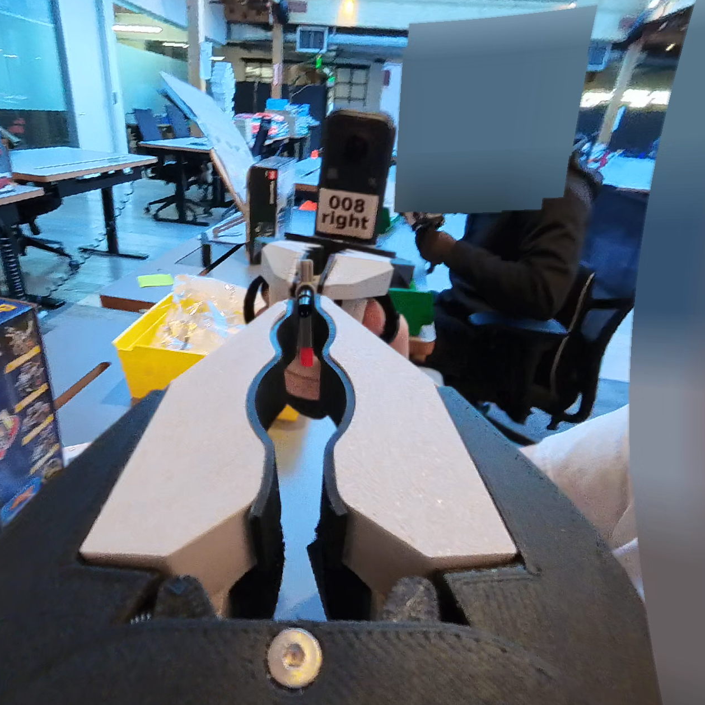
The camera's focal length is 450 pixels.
**Say the depth of the spot at pixel (132, 244). Report lengths in inches. Format: JSON**
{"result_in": 145.0}

**What's the camera depth reading for the yellow bin at pixel (148, 353)? Report lengths in inches. Format: JSON**
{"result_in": 24.5}

**The grey table at pixel (79, 347) is how far from the camera? Report lengths in inches. Format: JSON**
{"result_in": 31.2}

**camera to the person at pixel (515, 271) distance pls
Report lengths in inches. Format: JSON**
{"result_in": 45.0}

**camera distance: the spot at pixel (326, 362) less than the spot at pixel (339, 526)? Format: JSON**
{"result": false}

